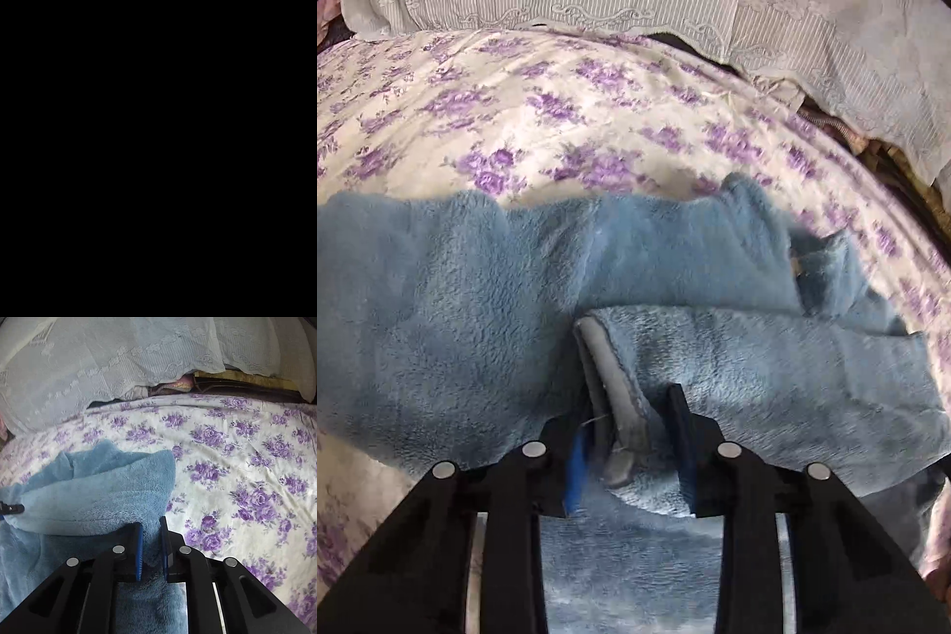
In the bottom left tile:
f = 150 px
sensor-to-floral bedsheet located at (x=261, y=475) distance ... 18.8 cm
the spot at (x=160, y=598) to the floral bedsheet located at (x=261, y=475) straight line ... 20.6 cm
proximity winner the spot at (x=160, y=598) vs the spot at (x=168, y=522) ... The spot at (x=160, y=598)
